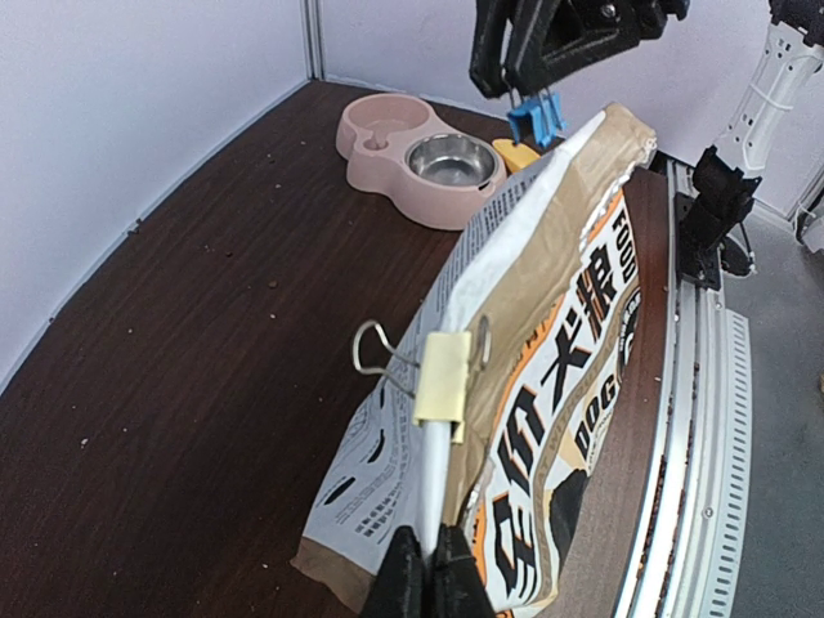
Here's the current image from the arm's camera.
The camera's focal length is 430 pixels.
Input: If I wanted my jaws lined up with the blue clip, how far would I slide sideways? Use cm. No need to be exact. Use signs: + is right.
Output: 4
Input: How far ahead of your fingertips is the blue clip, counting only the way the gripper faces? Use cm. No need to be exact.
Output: 11
